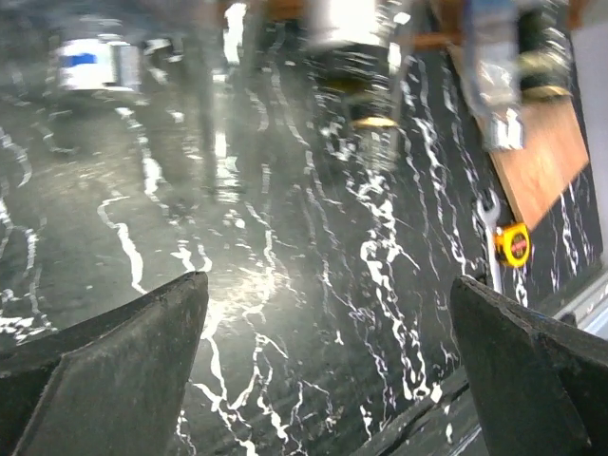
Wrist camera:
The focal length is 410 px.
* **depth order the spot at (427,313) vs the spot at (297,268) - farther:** the spot at (427,313)
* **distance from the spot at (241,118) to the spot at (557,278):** 0.581 metres
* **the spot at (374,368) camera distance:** 0.459 metres
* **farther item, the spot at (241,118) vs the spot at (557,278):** the spot at (557,278)
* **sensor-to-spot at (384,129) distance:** 0.262 metres
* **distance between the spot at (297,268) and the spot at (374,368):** 0.155 metres
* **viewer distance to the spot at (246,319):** 0.383 metres
